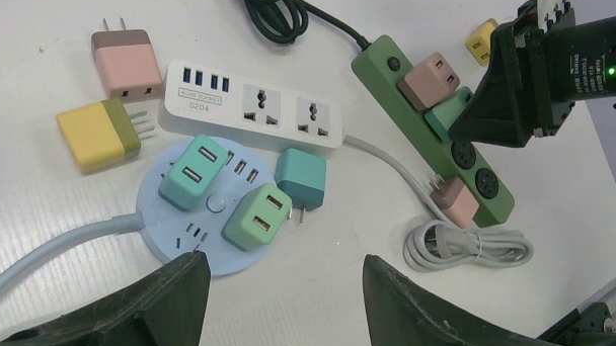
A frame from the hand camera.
Pushed sideways the short way to the frame's border, which border does the round blue socket hub hit, right or left?
(A) left
(B) right
(A) left

Looking through the back of a transparency of this image, is the green power strip seen at (374, 66) on the right or left of the teal plug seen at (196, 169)?
(A) left
(B) right
(A) left

If we want the green power strip seen at (374, 66) and the white power strip seen at (254, 113) less likely to touch, which way should the green power strip seen at (374, 66) be nudged sideways in the picture, left or right?
(A) left
(B) right
(B) right

